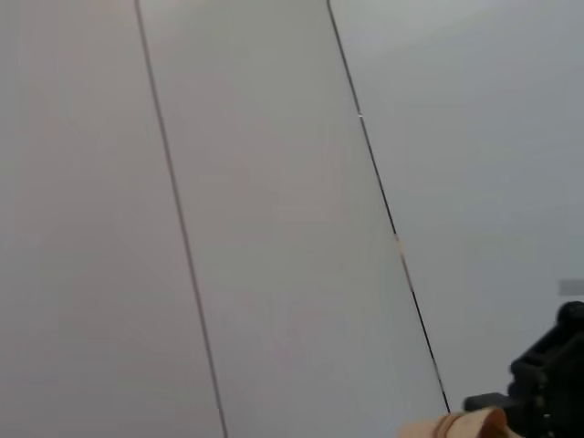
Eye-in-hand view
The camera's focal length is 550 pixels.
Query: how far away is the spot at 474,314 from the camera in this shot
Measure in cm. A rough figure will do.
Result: It's 71cm away.
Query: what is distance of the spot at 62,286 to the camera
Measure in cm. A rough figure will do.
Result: Maybe 38cm.
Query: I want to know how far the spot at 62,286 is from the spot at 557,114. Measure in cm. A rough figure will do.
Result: My estimate is 55cm.
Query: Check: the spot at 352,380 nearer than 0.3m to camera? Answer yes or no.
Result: No.
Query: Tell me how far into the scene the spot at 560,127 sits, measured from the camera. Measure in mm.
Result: Looks like 639mm.
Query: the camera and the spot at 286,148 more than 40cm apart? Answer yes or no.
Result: Yes.
